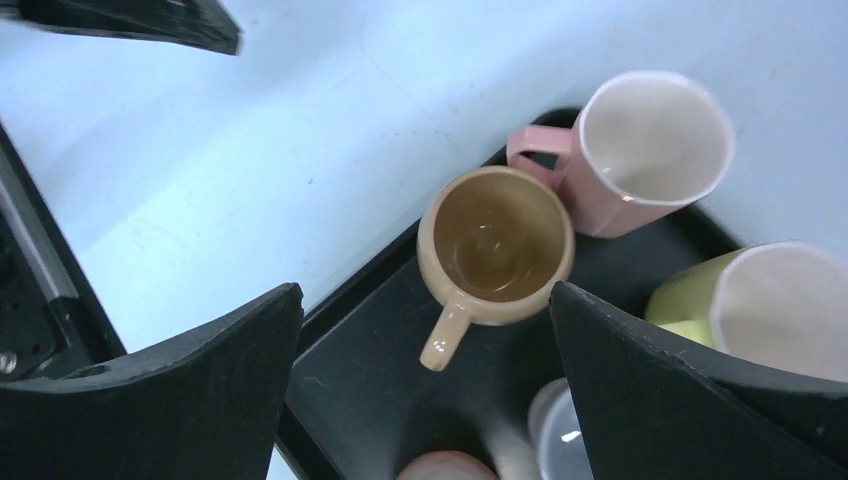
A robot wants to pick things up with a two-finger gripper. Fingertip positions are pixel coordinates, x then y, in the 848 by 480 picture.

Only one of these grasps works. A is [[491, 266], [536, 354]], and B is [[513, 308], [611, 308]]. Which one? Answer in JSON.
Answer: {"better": "A", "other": "finger_hits_object"}

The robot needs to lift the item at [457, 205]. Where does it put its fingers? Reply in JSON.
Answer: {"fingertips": [[425, 308], [566, 292]]}

